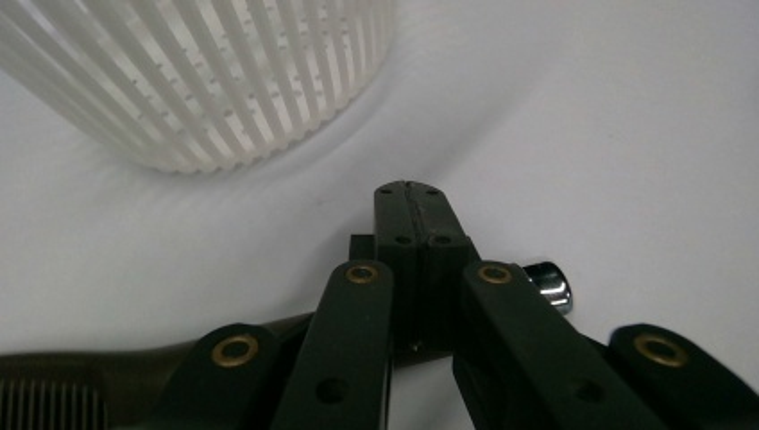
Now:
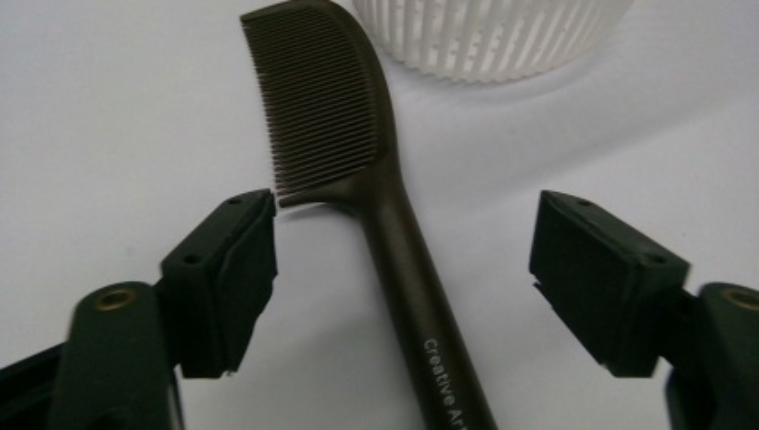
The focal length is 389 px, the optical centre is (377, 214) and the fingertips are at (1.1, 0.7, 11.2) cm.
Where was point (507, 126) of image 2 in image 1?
[311, 197]
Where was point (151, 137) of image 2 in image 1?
out of view
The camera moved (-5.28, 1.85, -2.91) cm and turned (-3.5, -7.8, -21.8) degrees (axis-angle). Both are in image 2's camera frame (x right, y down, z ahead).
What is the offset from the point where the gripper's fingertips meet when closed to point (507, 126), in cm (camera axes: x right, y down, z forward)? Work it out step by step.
Match in image 1: (311, 197)
Lens distortion: small
With the camera's turn undone = (311, 197) rotated by (3.5, 7.8, 21.8) degrees = (378, 161)
Shift in x = 378 - 507 = -129 px
Pixels from centre = 378 - 377 = 1 px
Depth = (focal length * move right - pixels from centre * move ahead) / shift = (389 * (-5.28) - 1 * (-2.91)) / (-129) = (-2053.92 - (-2.91)) / (-129) = -2051.01 / (-129) = 15.9 cm
Right of the camera = (x - centre x) * depth / focal length = (507 - 377) * 15.9 / 389 = 5.3 cm
Down from the camera = (y - centre y) * depth / focal length = (126 - 214) * 15.9 / 389 = -3.6 cm
From the fingertips = (right, down, depth) - fingertips = (5.3, -3.6, 15.9) - (1.1, 0.7, 11.2) = (4.2, -4.3, 4.7) cm
Would closing now pinch that exact spot? no
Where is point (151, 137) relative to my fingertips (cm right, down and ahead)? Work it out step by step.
Match in image 1: out of view, so can't triangulate
Estimated depth: about 15.4 cm
Right of the camera: about -9.1 cm
Down from the camera: about -3.1 cm
From the fingertips = (right, down, depth) - fingertips = (-9.1, -3.1, 15.4) - (1.1, 0.7, 11.2) = (-10.2, -3.8, 4.2) cm
Would closing now pinch that exact spot? no
